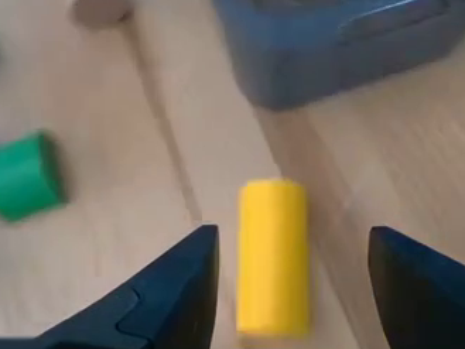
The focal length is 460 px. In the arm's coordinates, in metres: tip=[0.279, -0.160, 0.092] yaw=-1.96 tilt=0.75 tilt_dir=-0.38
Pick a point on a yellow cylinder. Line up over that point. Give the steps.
Yellow cylinder: at (270, 256)
Where the gripper would land: (280, 297)
Offset right in the image ≈ -0.003 m
Offset up in the image ≈ 0.016 m
Image right, in the arm's axes = (cos(yaw), sin(yaw)) = (cos(-1.96), sin(-1.96)) = (-0.379, -0.925)
Image up, in the arm's axes = (-sin(yaw), cos(yaw)) = (0.925, -0.379)
Move = offset right * image right + offset up * image up = -0.003 * (-0.379, -0.925) + 0.016 * (0.925, -0.379) = (0.016, -0.003) m
Goal = tip + move = (0.279, -0.160) + (0.016, -0.003) = (0.295, -0.163) m
Distance to move = sqrt(0.016^2 + (-0.003)^2) = 0.016 m
Lined up already (within 0.02 m)? 0.016 < 0.02, so yes
